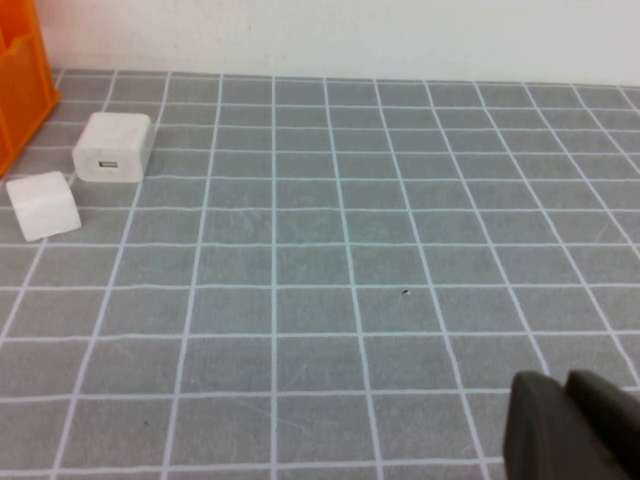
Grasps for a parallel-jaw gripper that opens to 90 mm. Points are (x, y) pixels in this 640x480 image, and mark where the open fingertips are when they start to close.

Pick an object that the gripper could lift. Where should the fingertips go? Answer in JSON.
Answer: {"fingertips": [[60, 148], [175, 169]]}

